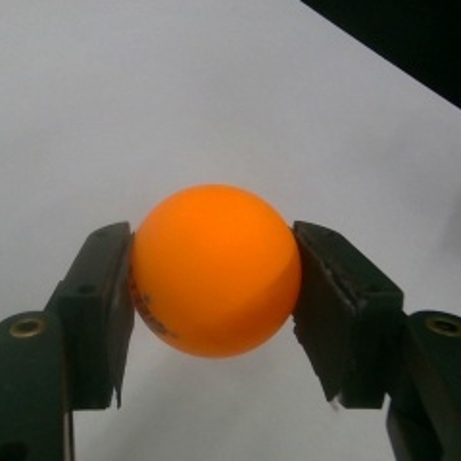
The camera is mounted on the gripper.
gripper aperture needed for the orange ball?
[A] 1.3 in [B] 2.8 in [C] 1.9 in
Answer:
[A] 1.3 in
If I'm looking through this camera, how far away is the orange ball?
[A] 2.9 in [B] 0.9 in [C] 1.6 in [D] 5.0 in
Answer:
[A] 2.9 in
